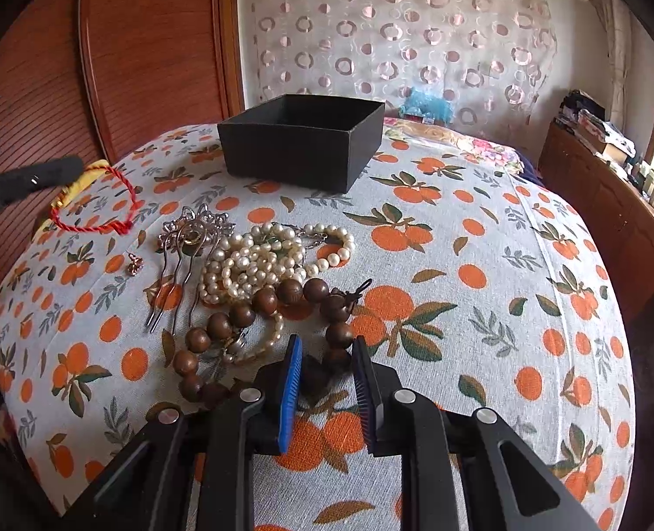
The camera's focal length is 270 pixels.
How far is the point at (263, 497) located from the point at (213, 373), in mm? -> 66
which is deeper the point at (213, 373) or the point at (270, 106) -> point at (270, 106)
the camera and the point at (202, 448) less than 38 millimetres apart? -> No
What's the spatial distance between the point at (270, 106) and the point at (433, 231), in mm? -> 230
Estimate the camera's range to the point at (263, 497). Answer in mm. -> 79
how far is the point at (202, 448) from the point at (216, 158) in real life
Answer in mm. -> 304
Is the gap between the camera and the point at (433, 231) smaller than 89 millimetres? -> No
